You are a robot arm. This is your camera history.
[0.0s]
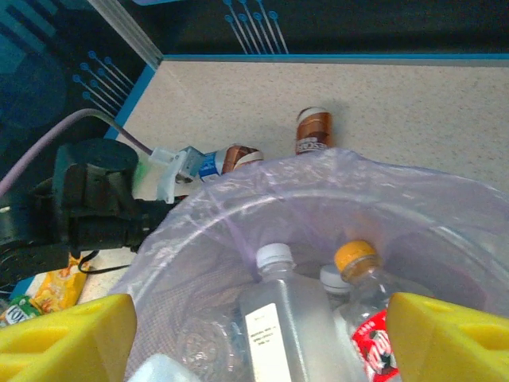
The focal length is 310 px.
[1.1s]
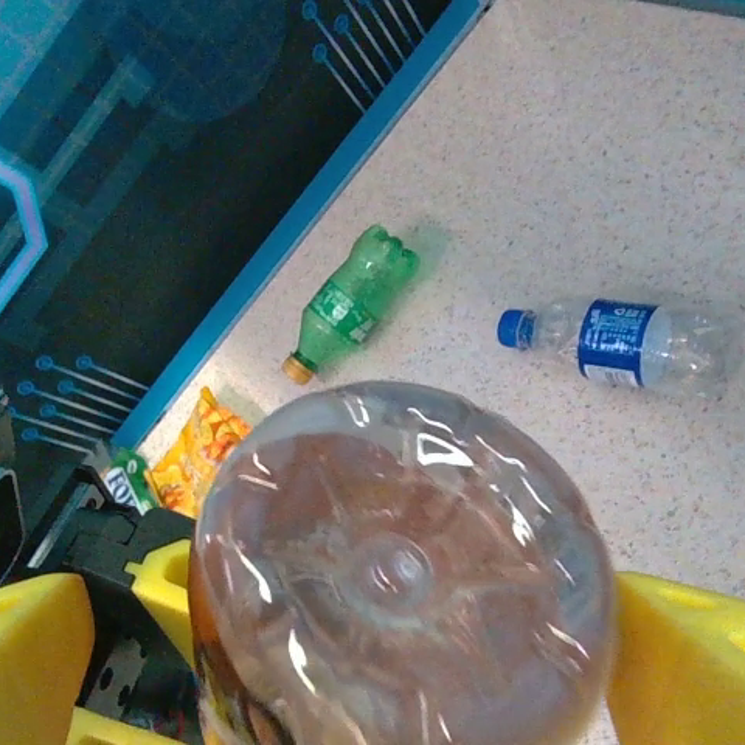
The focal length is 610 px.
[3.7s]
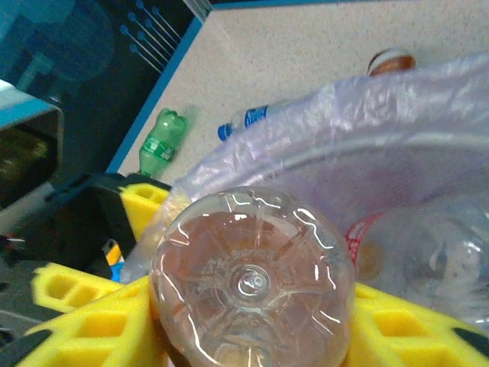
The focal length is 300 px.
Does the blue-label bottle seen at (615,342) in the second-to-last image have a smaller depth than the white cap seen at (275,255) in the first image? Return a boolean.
False
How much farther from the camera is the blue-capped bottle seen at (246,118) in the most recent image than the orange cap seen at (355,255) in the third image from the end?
25.4 centimeters
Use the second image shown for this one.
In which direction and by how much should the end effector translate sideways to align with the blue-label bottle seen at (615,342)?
Right 18.3 centimeters
